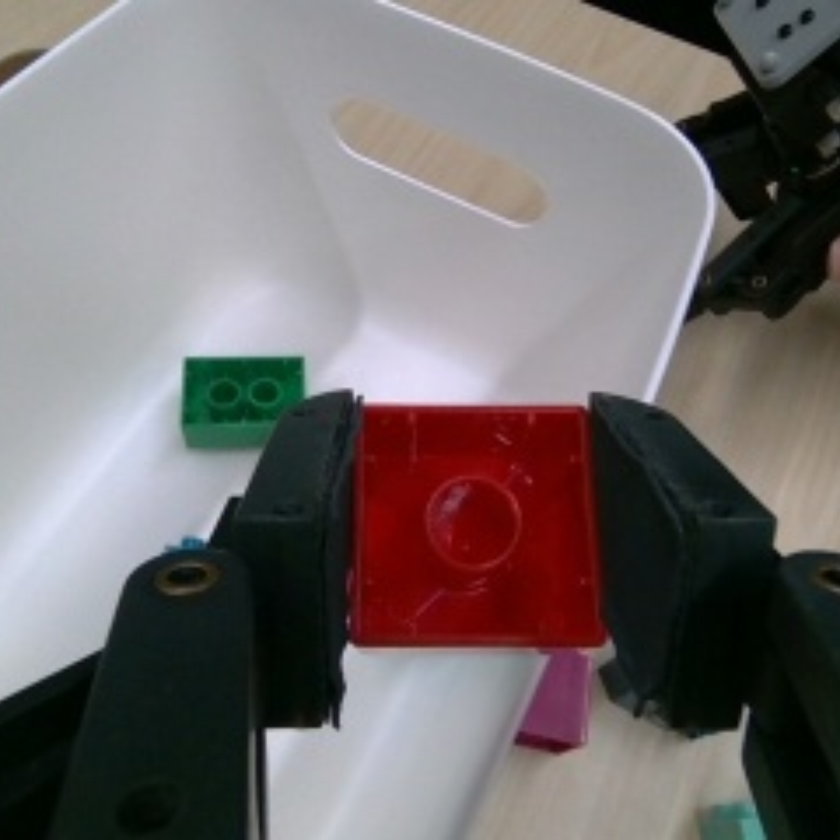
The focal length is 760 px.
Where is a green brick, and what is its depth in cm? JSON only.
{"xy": [243, 390], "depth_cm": 31.0}
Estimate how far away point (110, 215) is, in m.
0.258
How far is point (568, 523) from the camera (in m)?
0.106
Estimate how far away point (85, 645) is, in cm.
27.0
